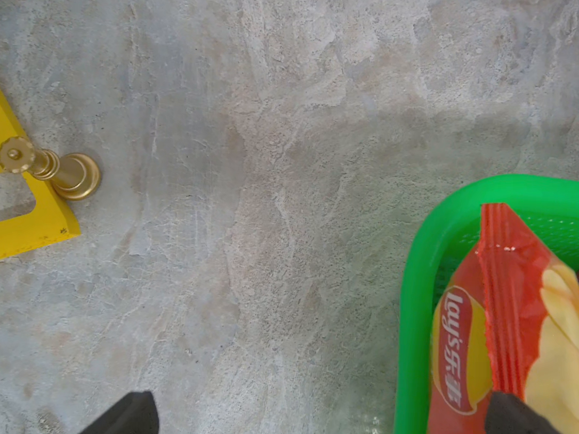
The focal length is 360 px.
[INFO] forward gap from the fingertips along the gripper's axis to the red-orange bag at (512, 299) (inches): 1.0
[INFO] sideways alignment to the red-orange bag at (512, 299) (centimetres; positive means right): 6.0
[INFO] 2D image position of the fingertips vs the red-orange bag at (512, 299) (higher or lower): lower
